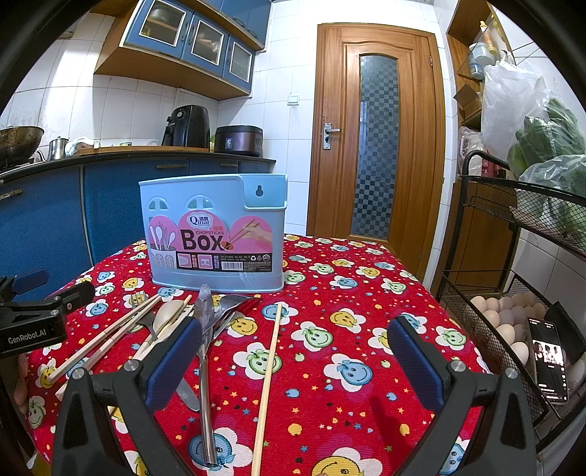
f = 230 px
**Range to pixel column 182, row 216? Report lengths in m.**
Around 0.236 m.

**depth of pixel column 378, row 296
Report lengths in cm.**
27.3 cm, roughly.

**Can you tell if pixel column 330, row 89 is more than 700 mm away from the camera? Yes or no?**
Yes.

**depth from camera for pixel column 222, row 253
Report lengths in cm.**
Maybe 25.6 cm.

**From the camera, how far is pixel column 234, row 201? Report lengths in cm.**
About 23.5 cm.

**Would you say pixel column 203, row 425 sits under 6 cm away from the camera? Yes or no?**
No.

